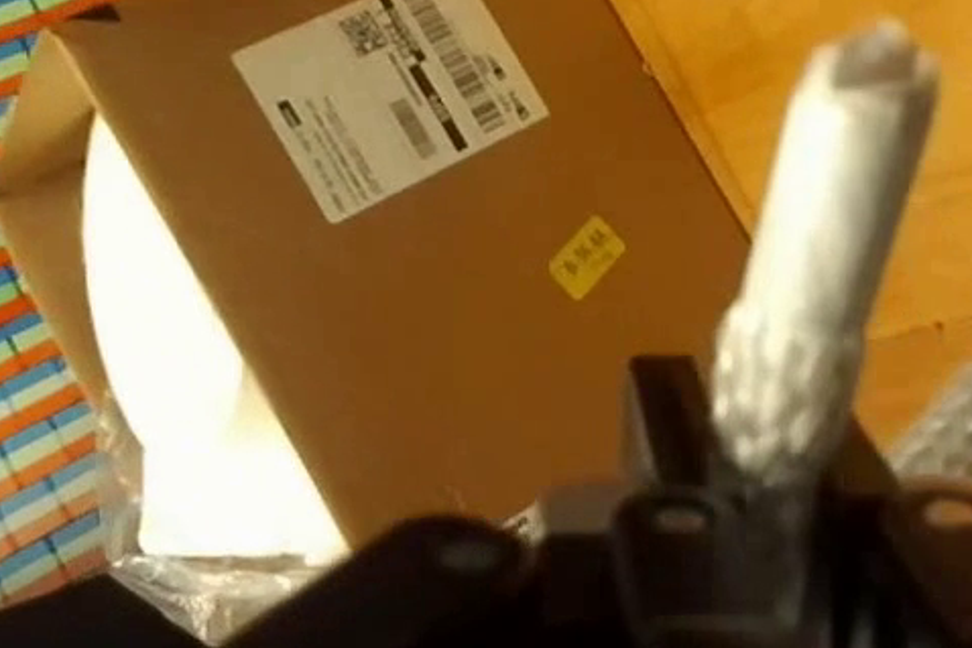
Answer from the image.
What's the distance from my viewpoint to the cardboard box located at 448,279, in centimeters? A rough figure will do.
Roughly 76 cm.
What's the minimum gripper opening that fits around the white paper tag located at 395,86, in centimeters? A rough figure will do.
It's about 10 cm across.
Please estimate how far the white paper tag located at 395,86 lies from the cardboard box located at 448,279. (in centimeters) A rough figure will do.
Around 11 cm.
